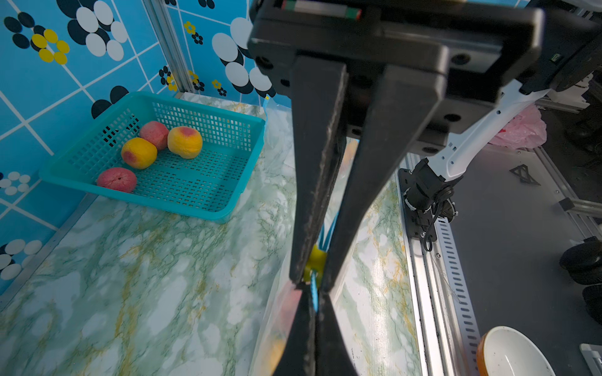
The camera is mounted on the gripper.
Could a parallel gripper set to 83 centimeters close around the teal basket near column 197, row 187? True or false?
True.

How far away does the teal basket near column 197, row 187 sit from the point where this was shot? No need to be exact. Tell me briefly.
About 51 centimeters from the camera.

